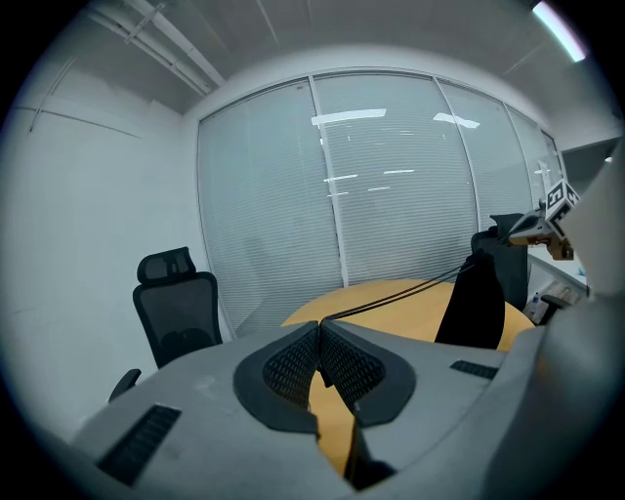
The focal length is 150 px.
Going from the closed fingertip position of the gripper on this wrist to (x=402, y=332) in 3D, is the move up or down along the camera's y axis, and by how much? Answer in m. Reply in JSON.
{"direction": "down", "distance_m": 0.222}

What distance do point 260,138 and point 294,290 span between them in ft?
3.65

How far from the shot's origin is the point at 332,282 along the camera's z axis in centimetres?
95.0

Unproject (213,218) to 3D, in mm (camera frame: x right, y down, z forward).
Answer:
(-778, -242, 999)

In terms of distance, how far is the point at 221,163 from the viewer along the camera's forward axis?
3.047 ft

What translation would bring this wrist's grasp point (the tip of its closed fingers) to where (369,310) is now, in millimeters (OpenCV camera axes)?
(235, 212, 485)

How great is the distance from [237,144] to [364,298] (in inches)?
52.93

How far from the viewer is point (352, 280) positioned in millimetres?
932

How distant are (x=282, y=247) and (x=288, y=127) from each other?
2.747 ft

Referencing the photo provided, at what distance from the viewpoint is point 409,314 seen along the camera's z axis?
1.599 ft

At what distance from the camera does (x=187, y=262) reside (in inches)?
24.31

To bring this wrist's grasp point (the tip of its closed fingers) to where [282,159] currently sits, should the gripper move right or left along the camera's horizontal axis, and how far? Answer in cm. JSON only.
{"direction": "left", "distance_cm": 21.4}

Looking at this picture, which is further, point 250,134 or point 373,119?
point 250,134

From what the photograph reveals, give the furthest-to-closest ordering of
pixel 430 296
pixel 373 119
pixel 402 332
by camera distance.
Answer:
pixel 373 119, pixel 430 296, pixel 402 332

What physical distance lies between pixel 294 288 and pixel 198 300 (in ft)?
1.93

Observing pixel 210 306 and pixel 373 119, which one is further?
pixel 373 119

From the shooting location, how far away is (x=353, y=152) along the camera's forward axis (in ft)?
2.68

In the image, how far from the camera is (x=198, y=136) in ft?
3.00

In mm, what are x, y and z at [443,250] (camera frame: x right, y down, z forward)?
(889, 7, 818)

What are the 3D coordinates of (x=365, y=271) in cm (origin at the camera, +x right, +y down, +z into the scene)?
(33.3, 14.6, 91.4)

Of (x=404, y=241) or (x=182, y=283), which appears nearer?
(x=182, y=283)

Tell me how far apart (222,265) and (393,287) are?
1.21 meters

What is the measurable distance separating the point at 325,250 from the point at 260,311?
695 millimetres

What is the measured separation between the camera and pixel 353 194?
85.7cm

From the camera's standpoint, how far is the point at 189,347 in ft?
1.76

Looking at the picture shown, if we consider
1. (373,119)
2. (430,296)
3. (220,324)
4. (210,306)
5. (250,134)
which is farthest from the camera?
(220,324)

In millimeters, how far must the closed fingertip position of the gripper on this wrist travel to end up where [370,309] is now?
580
